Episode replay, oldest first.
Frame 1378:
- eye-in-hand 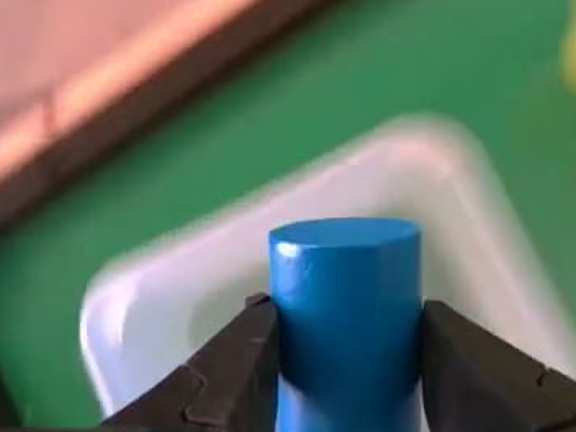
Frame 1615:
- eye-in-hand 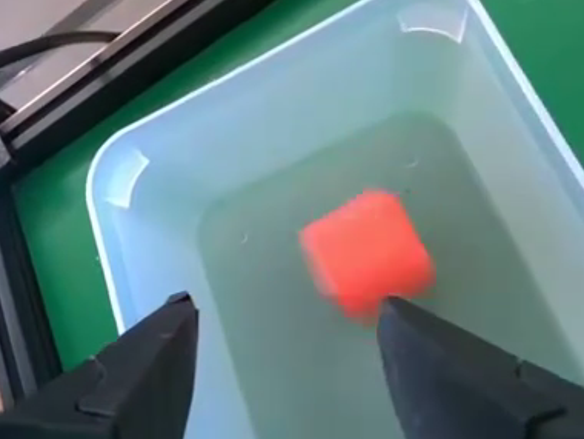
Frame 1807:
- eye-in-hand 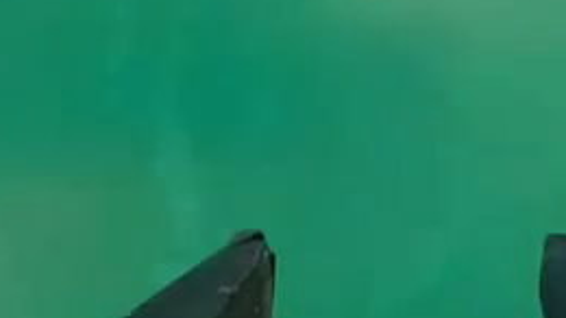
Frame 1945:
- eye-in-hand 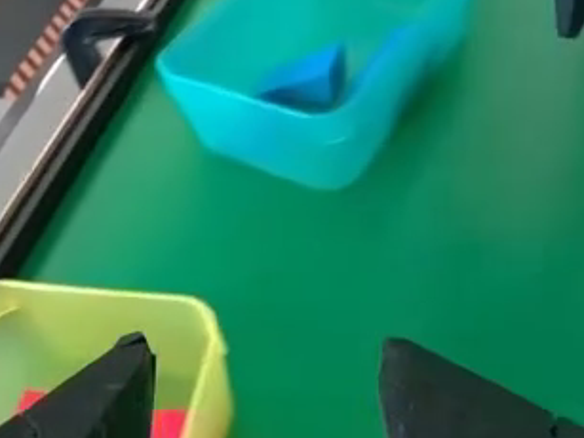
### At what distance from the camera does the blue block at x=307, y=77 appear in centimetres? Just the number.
38.7

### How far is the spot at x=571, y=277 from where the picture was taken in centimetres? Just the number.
30.4

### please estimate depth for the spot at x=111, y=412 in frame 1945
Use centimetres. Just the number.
7.4

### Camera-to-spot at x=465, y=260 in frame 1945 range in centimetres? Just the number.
31.8

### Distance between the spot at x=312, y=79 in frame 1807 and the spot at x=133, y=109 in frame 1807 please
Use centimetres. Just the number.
4.5

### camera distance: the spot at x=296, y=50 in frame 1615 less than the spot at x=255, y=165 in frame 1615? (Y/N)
Y

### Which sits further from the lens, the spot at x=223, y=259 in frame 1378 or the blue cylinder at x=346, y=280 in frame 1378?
spot at x=223, y=259 in frame 1378

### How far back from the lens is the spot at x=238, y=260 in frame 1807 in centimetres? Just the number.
9.5

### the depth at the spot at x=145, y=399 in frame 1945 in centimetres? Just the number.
9.0

